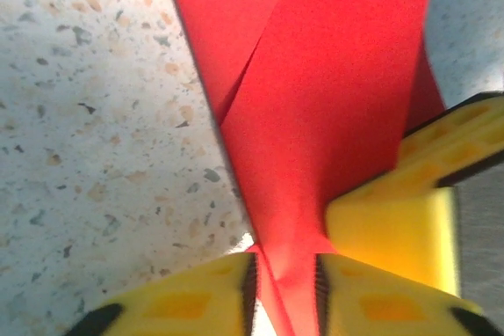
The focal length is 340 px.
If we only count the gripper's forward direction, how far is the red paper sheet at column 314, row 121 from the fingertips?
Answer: approx. 2.9 cm
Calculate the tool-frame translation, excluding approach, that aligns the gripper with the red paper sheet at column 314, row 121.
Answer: 0.8 cm to the right / 3.1 cm up
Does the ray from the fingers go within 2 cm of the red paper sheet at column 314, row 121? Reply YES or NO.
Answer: NO
